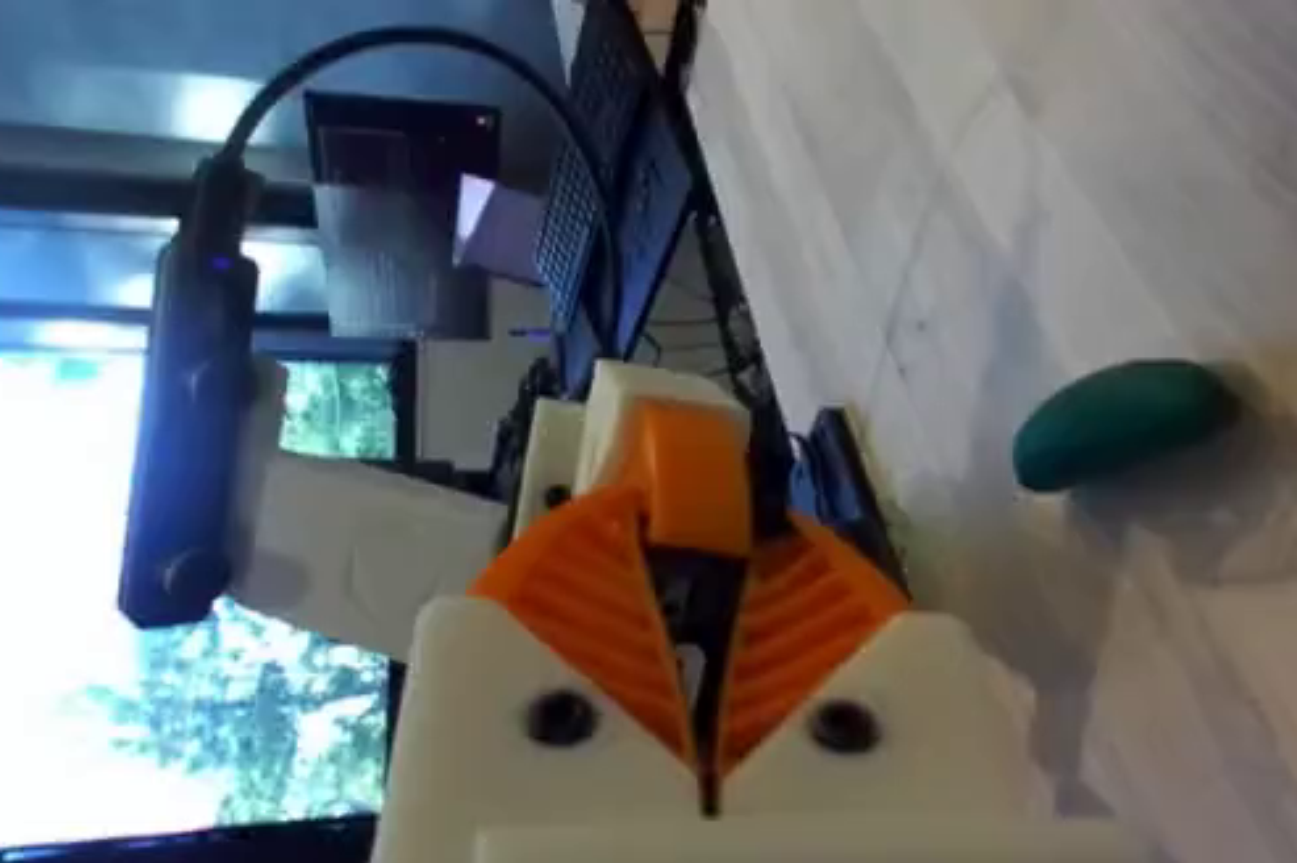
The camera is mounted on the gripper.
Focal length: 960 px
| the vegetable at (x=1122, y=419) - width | 3.0 cm. |
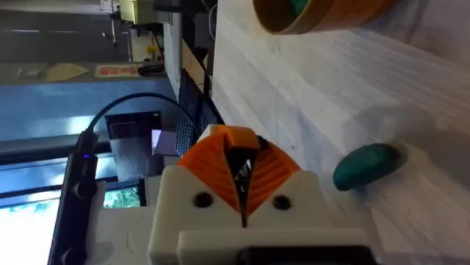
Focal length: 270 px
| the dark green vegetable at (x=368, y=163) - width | 3.4 cm. |
